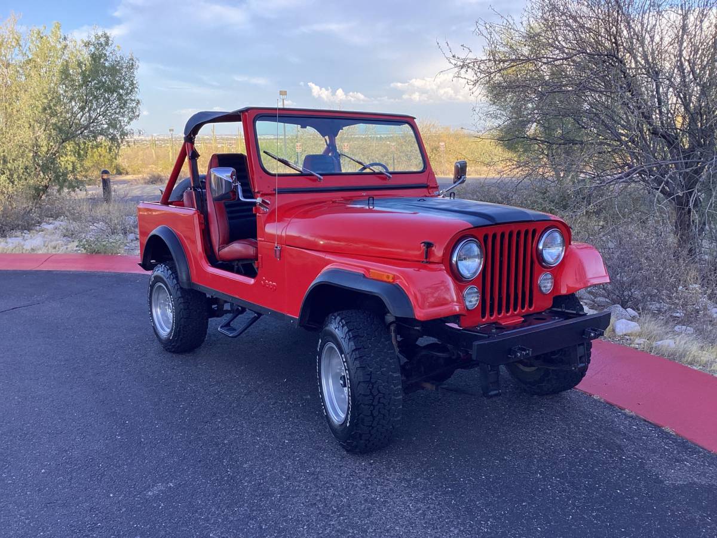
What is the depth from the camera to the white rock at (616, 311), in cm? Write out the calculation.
Edges: (606, 307), (630, 318)
Actual span across the line of sight ≈ 26.1 cm
Span in the image = √((630 − 606)² + (318 − 307)²) = 26 px
Focal length ≈ 580 px
Distance = focal length × actual span / span in the image = 580 × 26.1 / 26 = 582.2 cm
